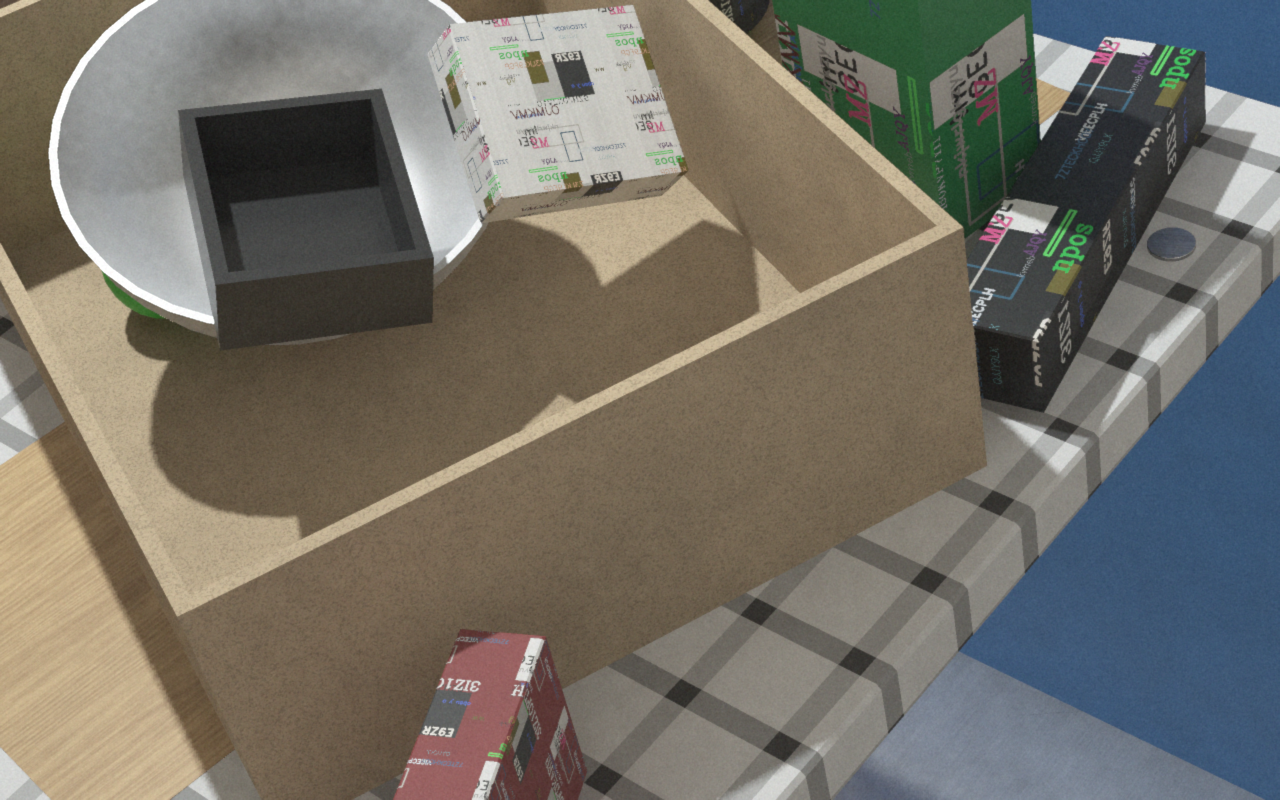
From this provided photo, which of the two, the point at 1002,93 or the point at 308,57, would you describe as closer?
the point at 1002,93

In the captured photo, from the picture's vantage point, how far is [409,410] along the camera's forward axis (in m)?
0.970

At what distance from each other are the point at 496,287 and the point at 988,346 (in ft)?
0.766

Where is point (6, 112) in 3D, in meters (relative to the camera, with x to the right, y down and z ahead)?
(-0.288, -0.131, 1.056)

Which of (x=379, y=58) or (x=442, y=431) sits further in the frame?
(x=379, y=58)

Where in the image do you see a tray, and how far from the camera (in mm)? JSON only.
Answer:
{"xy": [305, 212], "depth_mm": 940}

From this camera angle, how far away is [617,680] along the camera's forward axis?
0.848 meters

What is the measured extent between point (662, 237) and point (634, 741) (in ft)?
0.905

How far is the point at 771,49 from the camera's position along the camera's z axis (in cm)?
111.6

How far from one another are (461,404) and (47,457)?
0.598ft

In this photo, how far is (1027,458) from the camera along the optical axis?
0.893 meters

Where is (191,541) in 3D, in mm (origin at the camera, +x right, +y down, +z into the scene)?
(-181, 57, 935)

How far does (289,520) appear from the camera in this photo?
934 mm

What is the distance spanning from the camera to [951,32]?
921 mm

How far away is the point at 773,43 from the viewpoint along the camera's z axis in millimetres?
1119

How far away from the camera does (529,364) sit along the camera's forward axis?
977 mm

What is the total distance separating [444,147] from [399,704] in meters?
0.293

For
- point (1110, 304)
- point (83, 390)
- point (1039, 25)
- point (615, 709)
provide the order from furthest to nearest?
1. point (1039, 25)
2. point (83, 390)
3. point (1110, 304)
4. point (615, 709)
